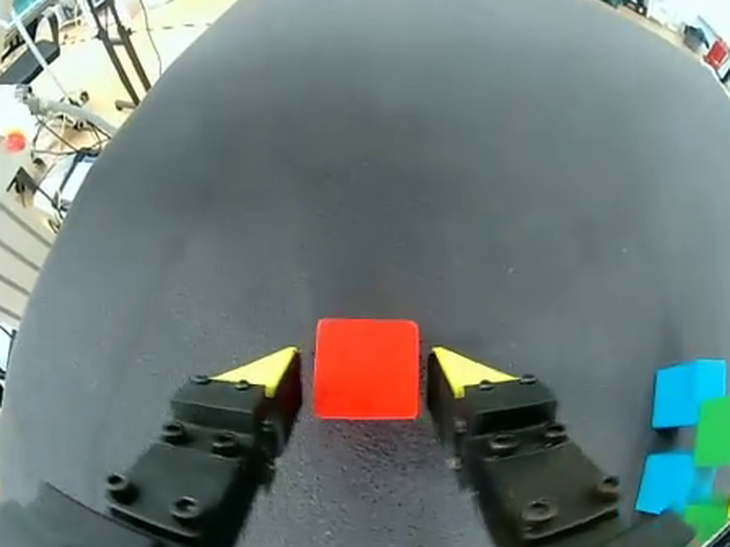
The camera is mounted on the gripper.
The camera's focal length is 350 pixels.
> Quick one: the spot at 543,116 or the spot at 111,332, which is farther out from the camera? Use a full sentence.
When the spot at 111,332 and the spot at 543,116 are compared by camera distance, the farther is the spot at 543,116.
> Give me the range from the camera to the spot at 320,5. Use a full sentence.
The camera depth at the spot at 320,5 is 21.3 cm.
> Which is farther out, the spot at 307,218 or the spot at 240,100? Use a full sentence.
Ranking the spot at 307,218 and the spot at 240,100 by depth, the farther comes out as the spot at 240,100.
